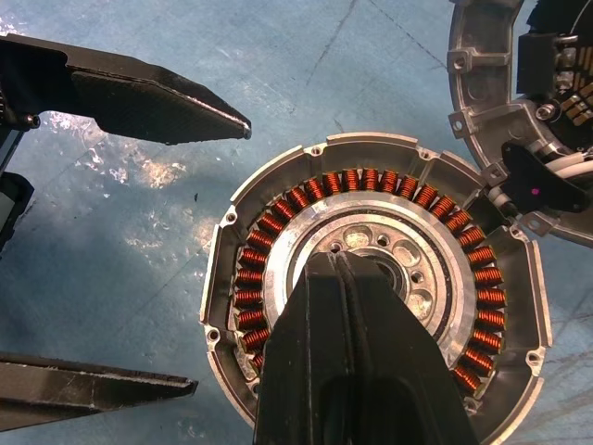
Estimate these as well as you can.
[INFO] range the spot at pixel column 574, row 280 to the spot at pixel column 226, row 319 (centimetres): 12.4
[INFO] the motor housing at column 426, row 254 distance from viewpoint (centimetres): 11.0
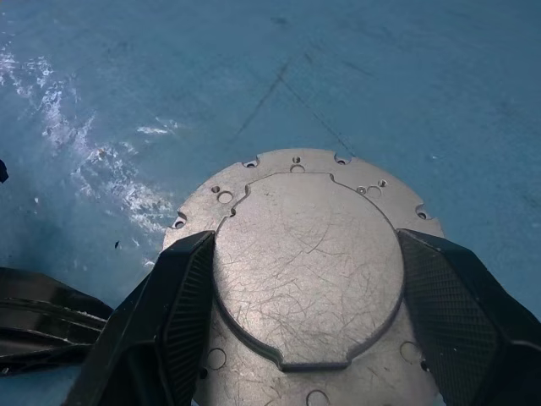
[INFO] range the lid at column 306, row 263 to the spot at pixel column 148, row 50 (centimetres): 19.1
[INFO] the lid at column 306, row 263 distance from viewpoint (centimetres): 9.4
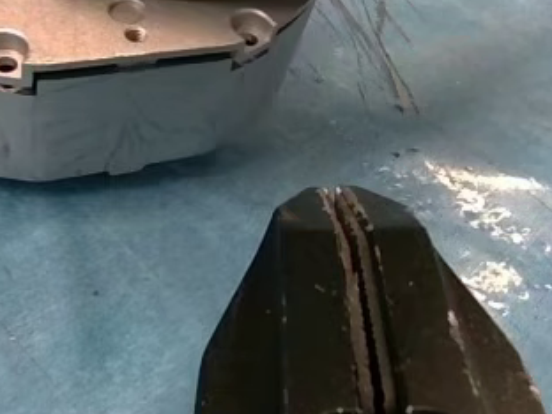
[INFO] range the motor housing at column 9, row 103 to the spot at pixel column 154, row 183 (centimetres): 3.3
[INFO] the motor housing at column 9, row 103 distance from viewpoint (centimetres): 9.4
